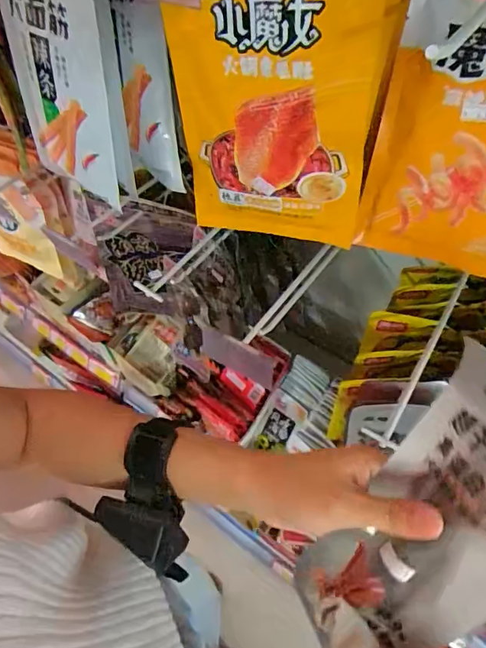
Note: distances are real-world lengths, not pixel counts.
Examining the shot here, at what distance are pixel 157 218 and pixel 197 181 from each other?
21.3 cm

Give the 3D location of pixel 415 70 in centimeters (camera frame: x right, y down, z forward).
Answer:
(13.0, -19.2, 35.7)

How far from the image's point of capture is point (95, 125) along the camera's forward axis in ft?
1.31

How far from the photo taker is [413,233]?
0.43m

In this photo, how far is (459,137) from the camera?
0.37 m

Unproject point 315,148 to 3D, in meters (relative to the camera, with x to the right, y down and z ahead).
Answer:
(0.059, -0.143, 0.386)

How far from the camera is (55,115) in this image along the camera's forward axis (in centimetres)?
41.3

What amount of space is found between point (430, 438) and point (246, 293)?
446 mm

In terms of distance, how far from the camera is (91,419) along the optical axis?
38.2cm

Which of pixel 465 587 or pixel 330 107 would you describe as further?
pixel 330 107

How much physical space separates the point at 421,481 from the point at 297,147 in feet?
0.86

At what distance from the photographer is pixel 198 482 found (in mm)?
334

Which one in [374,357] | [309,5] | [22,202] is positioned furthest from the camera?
[22,202]

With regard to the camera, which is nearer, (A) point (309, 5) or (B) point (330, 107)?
(A) point (309, 5)

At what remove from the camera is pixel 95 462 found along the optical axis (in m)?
0.38

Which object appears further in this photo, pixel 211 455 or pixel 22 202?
pixel 22 202

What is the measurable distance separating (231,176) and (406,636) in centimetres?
35.9

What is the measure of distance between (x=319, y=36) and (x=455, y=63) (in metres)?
0.10

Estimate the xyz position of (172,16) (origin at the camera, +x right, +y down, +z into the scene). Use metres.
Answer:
(-0.054, -0.234, 0.348)

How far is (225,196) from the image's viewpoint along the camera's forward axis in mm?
452

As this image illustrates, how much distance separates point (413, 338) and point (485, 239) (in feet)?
0.60

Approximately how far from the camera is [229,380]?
2.651 feet

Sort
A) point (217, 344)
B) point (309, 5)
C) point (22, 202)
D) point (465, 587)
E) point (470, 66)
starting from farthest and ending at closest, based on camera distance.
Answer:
point (22, 202)
point (217, 344)
point (470, 66)
point (309, 5)
point (465, 587)
